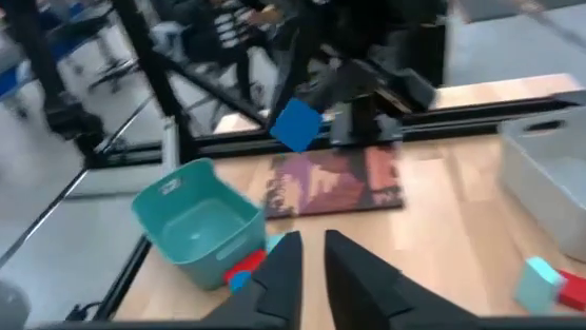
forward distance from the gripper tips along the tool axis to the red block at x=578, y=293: 18.6 cm
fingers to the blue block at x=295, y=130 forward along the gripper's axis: 14.2 cm
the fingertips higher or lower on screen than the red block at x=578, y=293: Higher
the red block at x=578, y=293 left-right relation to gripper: Right
